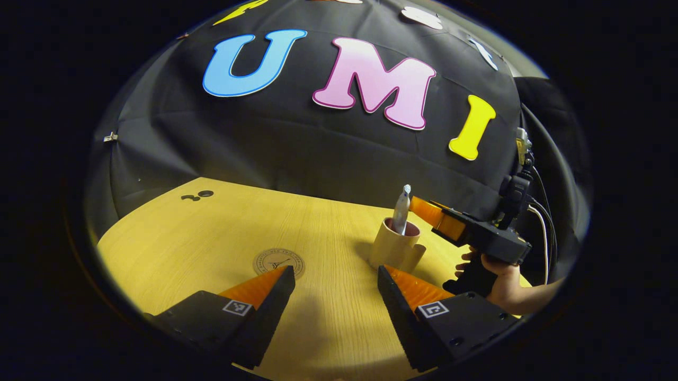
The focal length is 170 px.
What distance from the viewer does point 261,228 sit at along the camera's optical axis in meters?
0.342

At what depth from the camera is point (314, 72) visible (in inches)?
13.91

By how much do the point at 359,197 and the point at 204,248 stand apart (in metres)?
0.509

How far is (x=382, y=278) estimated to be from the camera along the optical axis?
0.132 meters

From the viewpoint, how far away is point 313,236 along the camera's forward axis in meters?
0.363

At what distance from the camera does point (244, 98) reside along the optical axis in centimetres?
36.4

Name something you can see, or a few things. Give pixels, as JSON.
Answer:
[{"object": "coaster", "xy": [278, 263]}]

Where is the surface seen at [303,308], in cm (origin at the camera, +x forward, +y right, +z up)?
(17.8, -4.7, -17.4)

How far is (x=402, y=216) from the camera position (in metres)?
0.270

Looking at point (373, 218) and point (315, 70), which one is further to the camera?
point (373, 218)

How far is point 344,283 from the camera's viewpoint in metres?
0.243

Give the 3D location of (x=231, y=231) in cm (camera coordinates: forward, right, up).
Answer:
(30.0, -22.6, -8.8)

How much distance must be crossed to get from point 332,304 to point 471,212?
0.849 metres

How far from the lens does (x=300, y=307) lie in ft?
0.581

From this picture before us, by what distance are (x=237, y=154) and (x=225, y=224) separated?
0.291 meters

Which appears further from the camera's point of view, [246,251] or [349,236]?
[349,236]

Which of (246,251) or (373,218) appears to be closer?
(246,251)

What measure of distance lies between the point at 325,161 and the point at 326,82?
278mm
